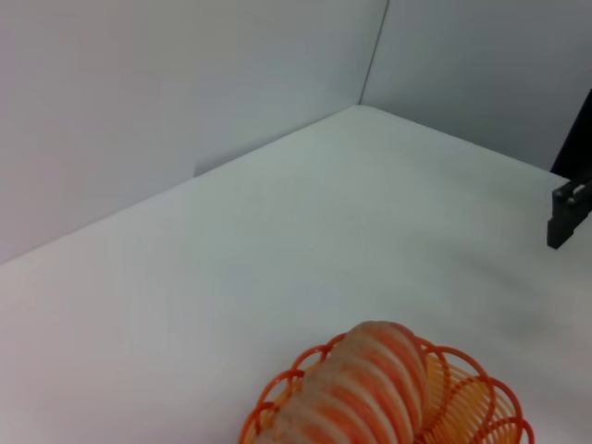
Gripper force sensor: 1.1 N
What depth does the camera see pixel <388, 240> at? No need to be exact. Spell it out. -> Five hundred fifty-one millimetres
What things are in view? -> A basket, a bread-like item, a white table, walls, a dark object at the edge
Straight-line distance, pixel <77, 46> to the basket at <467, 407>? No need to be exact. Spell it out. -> Three hundred fifty-two millimetres
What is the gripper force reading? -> 1.1 N
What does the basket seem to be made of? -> Woven plastic or wicker
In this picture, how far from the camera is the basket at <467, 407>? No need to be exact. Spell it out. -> Three hundred forty-five millimetres
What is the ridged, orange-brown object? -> It looks like a loaf of bread, possibly a toy one.
